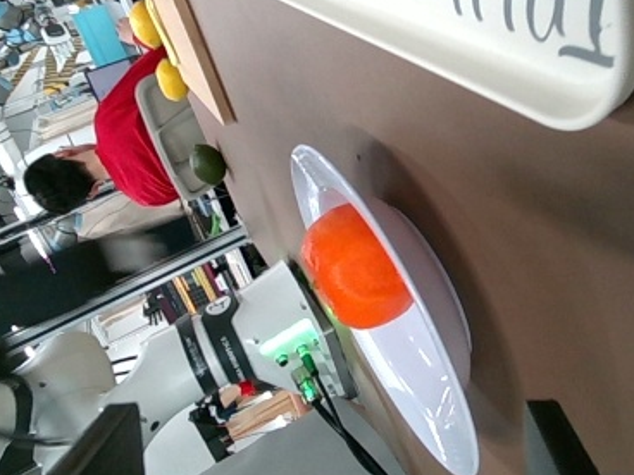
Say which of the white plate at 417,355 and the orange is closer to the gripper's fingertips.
The orange.
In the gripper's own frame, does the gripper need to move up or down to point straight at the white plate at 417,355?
Down.
